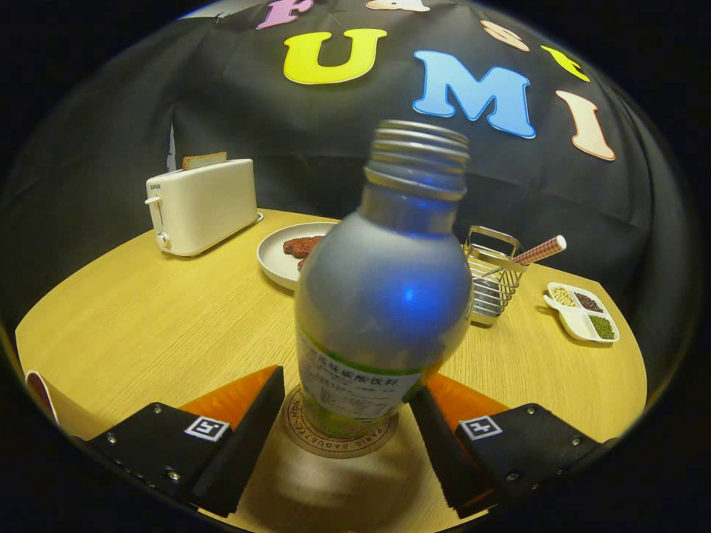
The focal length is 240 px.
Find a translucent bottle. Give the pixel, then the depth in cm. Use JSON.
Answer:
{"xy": [378, 296], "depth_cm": 5.9}

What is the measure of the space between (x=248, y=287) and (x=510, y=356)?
32.8cm

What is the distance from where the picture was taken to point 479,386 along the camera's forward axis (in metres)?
0.173

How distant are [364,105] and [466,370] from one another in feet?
2.050

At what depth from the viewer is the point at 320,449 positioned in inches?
4.64

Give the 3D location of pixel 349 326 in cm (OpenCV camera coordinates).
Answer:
(-0.2, 1.8, 6.2)

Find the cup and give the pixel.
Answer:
[44, 395]

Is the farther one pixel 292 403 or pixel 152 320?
pixel 152 320

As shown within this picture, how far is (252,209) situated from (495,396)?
53.6cm

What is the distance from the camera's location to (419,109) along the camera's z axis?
1.406ft

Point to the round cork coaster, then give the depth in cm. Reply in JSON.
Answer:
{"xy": [342, 442], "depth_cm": 12.3}

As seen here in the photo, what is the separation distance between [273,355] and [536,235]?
591 millimetres

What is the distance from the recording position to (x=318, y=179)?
585 mm

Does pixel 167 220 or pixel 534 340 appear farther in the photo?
pixel 167 220

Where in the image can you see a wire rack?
[493, 282]

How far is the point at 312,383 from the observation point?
87 millimetres

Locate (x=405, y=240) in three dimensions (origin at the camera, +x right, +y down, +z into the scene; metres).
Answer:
(0.013, -0.008, 0.062)

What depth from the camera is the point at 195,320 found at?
0.758 ft

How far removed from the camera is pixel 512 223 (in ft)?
1.536

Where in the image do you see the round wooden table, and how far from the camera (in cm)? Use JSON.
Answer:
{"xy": [164, 318], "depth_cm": 22.5}

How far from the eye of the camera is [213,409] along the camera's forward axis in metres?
0.078

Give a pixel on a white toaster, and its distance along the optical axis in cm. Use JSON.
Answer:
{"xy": [202, 207], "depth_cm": 33.4}

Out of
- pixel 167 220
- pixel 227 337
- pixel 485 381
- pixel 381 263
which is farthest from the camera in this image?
pixel 167 220
